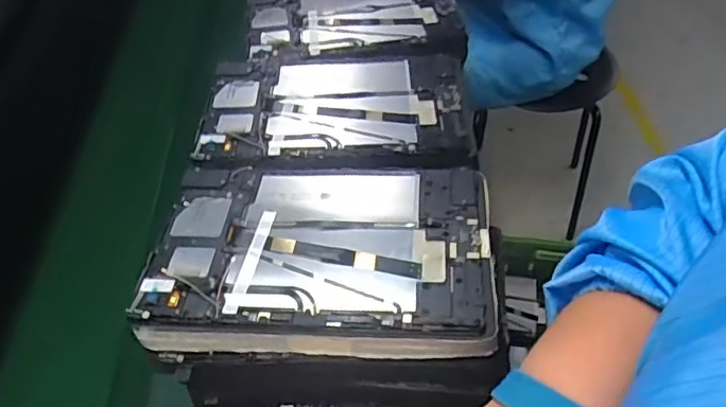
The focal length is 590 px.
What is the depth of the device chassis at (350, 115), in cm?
57.0
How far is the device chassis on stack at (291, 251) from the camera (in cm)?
43.7
